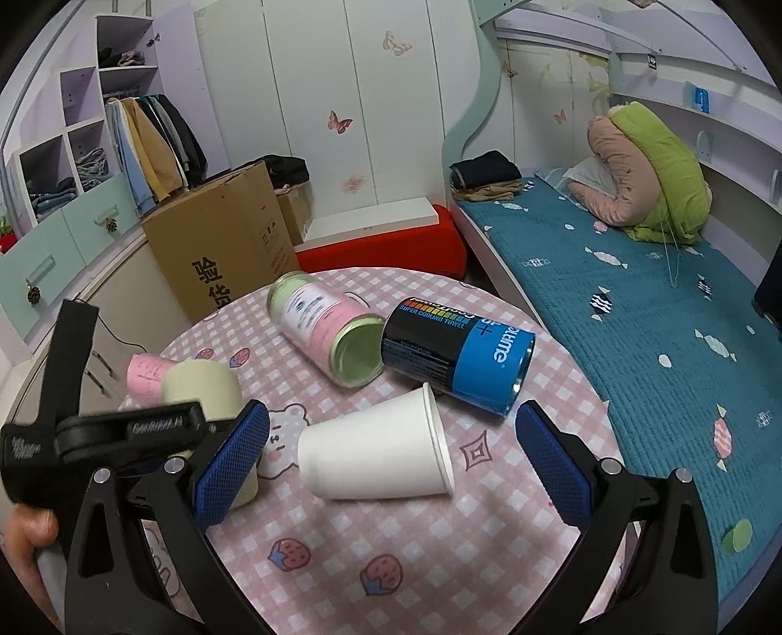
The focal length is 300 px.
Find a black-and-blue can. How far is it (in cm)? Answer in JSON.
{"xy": [476, 358], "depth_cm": 19.3}
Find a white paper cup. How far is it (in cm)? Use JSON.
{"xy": [386, 451], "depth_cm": 15.2}
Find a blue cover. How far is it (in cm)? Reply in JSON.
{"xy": [631, 305], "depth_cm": 64.0}
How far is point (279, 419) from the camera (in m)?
0.250
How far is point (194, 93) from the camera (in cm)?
94.5
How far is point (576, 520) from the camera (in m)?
0.059
